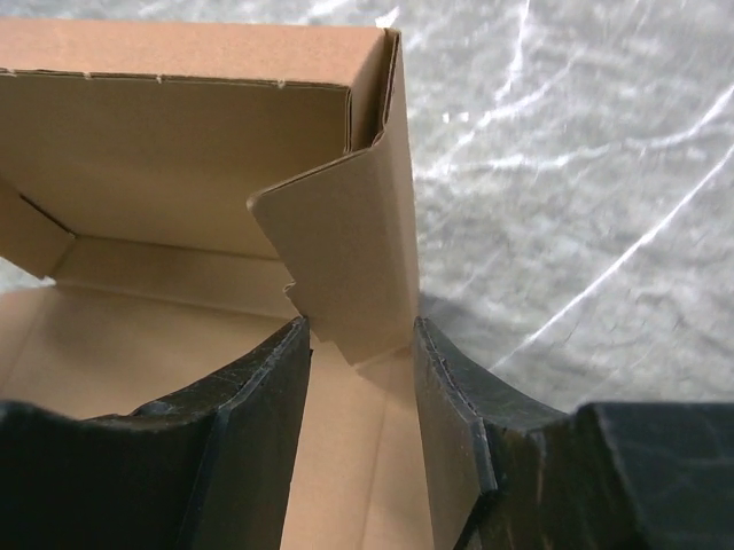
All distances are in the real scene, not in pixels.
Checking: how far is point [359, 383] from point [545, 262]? 4.3 in
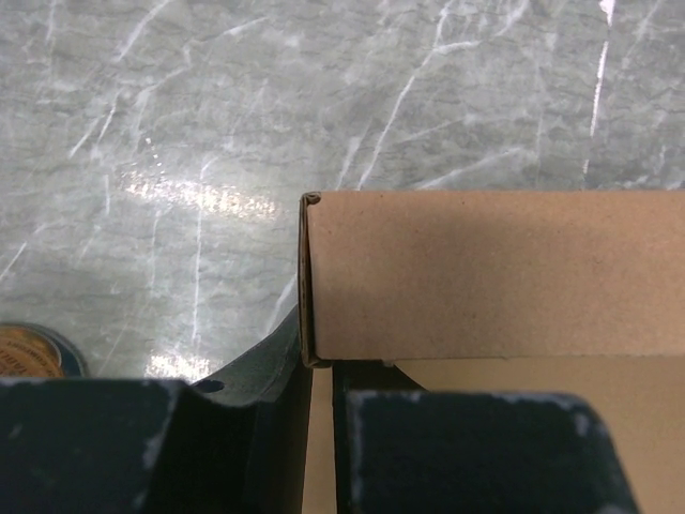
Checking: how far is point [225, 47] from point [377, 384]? 8.5 in
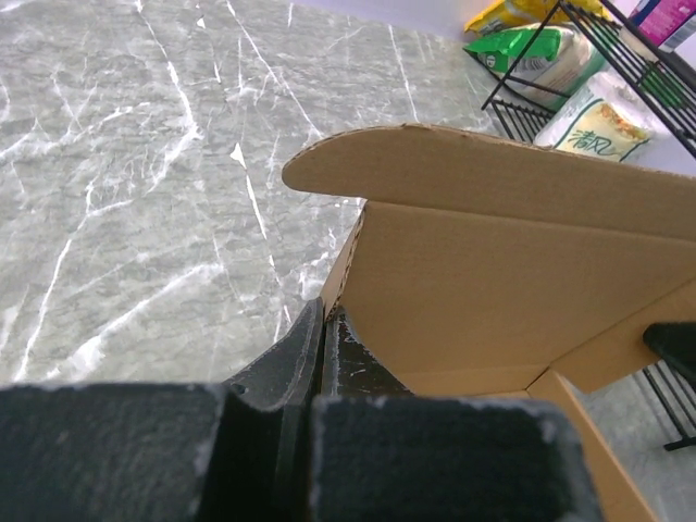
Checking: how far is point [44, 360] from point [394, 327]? 6.9 in
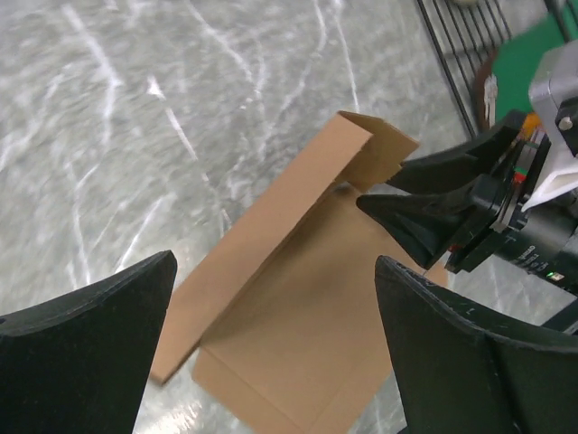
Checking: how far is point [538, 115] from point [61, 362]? 8.3 in
